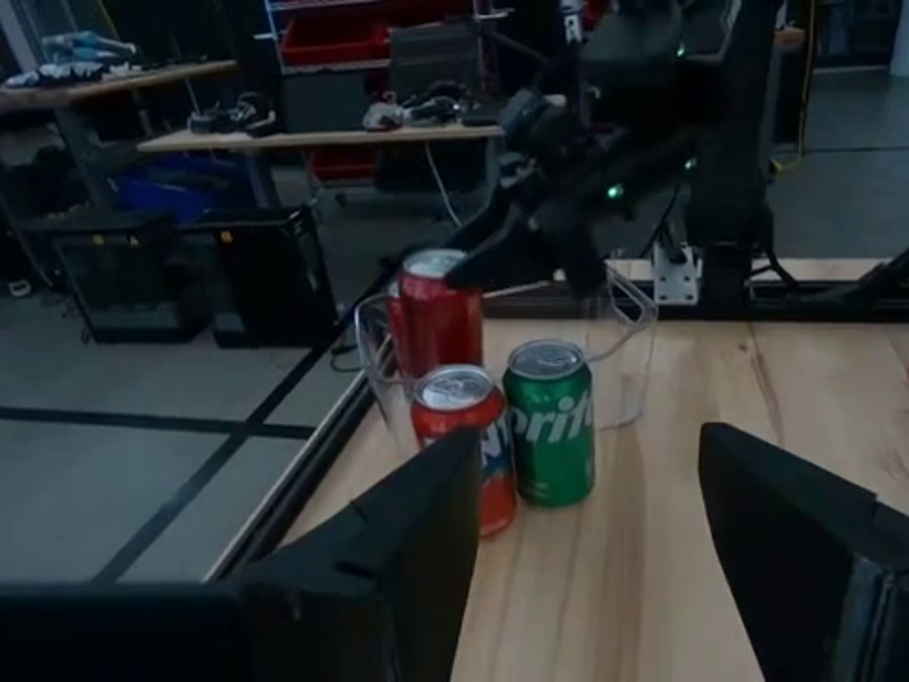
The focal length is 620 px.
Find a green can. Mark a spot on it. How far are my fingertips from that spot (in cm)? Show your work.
Where the fingertips would meet: pixel (584, 454), depth: about 11.0 cm
Green can: pixel (546, 381), depth: about 42.2 cm
Ahead = object depth - fingertip depth = 42.2 - 11.0 = 31.2 cm
Right of the fingertips: about 0.3 cm
Down from the fingertips: about 0.5 cm
Distance = sqrt(ahead^2 + right^2 + down^2) = sqrt(31.2^2 + 0.3^2 + 0.5^2) = 31.2 cm
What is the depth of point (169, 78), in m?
3.201
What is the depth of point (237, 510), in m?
1.771
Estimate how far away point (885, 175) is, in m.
3.836
